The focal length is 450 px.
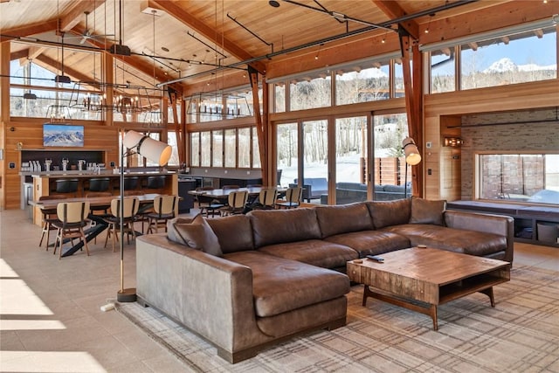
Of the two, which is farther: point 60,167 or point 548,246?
point 60,167

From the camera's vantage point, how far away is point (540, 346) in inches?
135

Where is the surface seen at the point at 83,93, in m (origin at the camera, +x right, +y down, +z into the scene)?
(-6.61, -3.15, 15.14)

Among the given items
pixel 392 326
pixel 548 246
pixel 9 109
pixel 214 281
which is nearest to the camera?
pixel 214 281

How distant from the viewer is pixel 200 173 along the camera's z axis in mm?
17109

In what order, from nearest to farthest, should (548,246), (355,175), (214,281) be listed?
(214,281) → (548,246) → (355,175)

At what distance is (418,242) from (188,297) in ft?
10.6

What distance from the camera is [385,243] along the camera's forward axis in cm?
537

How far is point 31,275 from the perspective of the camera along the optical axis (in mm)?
5512

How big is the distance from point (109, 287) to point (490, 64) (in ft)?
24.5

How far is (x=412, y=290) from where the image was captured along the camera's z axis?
3.79m

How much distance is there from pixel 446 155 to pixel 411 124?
958mm

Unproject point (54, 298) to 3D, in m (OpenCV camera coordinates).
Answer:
(-2.30, 1.15, 4.60)

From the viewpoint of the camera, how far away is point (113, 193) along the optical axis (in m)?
10.8

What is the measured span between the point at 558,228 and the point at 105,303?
22.7ft

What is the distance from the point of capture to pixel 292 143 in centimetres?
1287

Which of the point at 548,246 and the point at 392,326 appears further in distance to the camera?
the point at 548,246

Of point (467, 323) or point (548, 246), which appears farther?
point (548, 246)

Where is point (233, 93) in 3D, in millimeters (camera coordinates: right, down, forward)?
(-1513, -3084, 14820)

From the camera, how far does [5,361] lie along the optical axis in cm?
315

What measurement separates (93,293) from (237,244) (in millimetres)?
1629

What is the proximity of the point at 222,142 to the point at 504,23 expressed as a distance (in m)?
10.2

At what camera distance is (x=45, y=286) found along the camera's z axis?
505 centimetres
